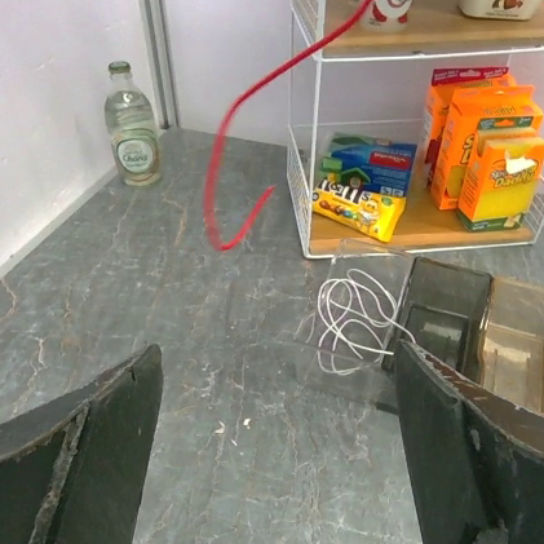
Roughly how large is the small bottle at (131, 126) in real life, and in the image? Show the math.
Real size ≈ 16.6 cm
Edge pixels: (116, 63), (145, 185)
Size in the image = √((145 - 116)² + (185 - 63)²) = 125 px
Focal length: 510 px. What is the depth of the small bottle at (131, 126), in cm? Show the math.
Depth = focal length · real size / size in the image = 510 · 16.6 / 125 = 67.7 cm
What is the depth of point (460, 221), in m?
0.665
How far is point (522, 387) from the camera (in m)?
0.495
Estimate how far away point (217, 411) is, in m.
0.473
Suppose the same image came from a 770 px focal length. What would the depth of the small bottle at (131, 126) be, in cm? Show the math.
Depth = focal length · real size / size in the image = 770 · 16.6 / 125 = 102.3 cm
